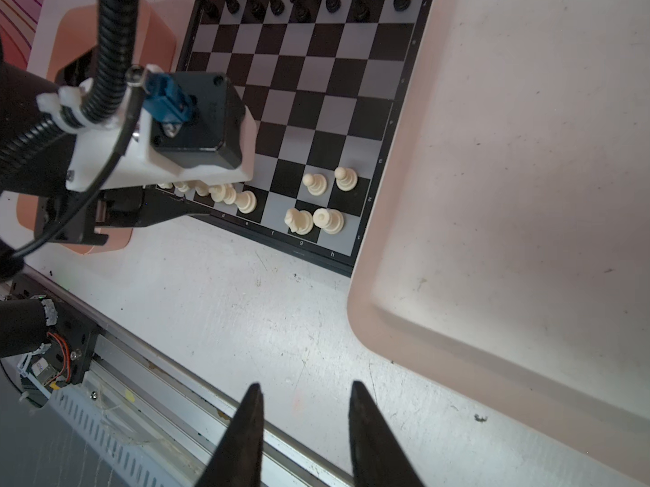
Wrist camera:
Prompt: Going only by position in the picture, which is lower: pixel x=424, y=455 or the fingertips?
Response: pixel x=424, y=455

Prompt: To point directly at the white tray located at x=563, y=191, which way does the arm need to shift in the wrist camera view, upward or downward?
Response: up

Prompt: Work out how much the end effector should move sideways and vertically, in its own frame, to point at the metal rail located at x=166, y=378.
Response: left: 14.0cm / down: 18.8cm

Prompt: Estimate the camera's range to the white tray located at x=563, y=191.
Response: ~18.7cm

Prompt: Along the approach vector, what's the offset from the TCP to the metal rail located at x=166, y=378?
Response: ~15.6cm

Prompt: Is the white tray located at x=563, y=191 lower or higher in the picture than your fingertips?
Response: higher

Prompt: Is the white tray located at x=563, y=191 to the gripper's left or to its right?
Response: right

